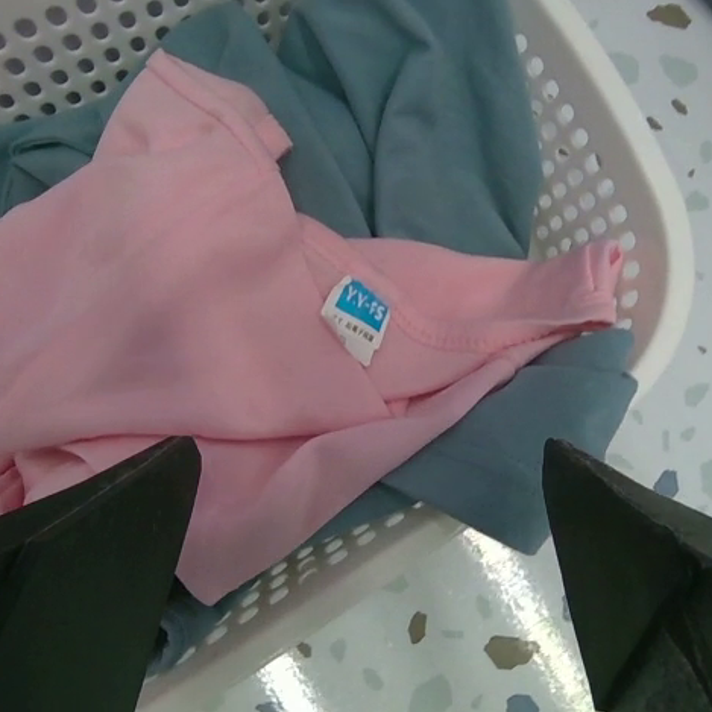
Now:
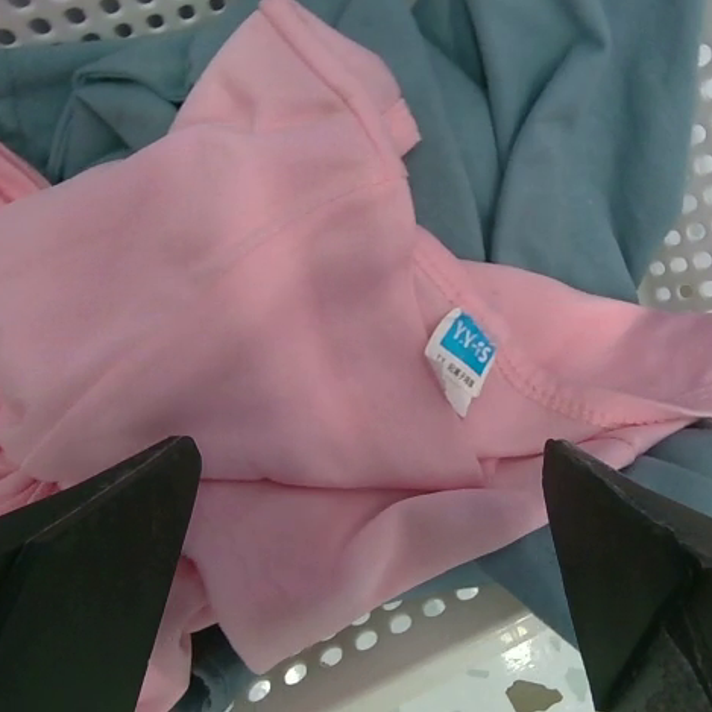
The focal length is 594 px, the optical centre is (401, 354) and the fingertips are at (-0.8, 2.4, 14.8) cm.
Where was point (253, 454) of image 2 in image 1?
[176, 414]
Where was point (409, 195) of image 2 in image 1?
[283, 185]
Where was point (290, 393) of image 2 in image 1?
[203, 359]
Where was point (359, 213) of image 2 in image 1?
[242, 204]
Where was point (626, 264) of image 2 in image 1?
[512, 232]
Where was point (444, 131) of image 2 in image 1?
[313, 137]
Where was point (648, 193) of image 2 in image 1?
[509, 164]
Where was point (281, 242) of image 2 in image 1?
[178, 236]
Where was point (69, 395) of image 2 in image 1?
[9, 375]
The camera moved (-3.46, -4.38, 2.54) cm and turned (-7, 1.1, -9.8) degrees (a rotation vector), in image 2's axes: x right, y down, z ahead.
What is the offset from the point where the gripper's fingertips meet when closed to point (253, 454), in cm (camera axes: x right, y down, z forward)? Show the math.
Match in image 1: (176, 414)
Lens distortion: small
Corrected for the turn = (176, 414) rotated by (7, -1.1, 9.8) degrees = (162, 301)
Disparity in y = 301 - 454 = -153 px
Pixels from centre = 301 - 354 = -53 px
Depth = (focal length * move down - pixels from centre * move ahead) / disparity = (594 * (-4.38) - (-53) * 2.54) / (-153) = (-2601.72 - (-134.62)) / (-153) = -2467.1 / (-153) = 16.1 cm
Right of the camera = (x - centre x) * depth / focal length = (253 - 401) * 16.1 / 594 = -4.0 cm
Down from the camera = (y - centre y) * depth / focal length = (454 - 354) * 16.1 / 594 = 2.7 cm
From the fingertips = (right, down, depth) - fingertips = (-4.0, 2.7, 16.1) - (-0.8, 2.4, 14.8) = (-3.2, 0.3, 1.3) cm
Between the fingers? maybe
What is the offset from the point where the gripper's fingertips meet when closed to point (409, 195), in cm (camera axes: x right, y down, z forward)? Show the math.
Match in image 1: (283, 185)
Lens distortion: small
Corrected for the turn = (283, 185) rotated by (7, -1.1, 9.8) degrees = (304, 83)
Disparity in y = 83 - 195 = -112 px
Pixels from centre = 83 - 354 = -271 px
Depth = (focal length * move down - pixels from centre * move ahead) / disparity = (594 * (-4.38) - (-271) * 2.54) / (-112) = (-2601.72 - (-688.34)) / (-112) = -1913.38 / (-112) = 17.1 cm
Right of the camera = (x - centre x) * depth / focal length = (409 - 401) * 17.1 / 594 = 0.2 cm
Down from the camera = (y - centre y) * depth / focal length = (195 - 354) * 17.1 / 594 = -4.6 cm
From the fingertips = (right, down, depth) - fingertips = (0.2, -4.6, 17.1) - (-0.8, 2.4, 14.8) = (1.0, -7.0, 2.3) cm
Between the fingers? no
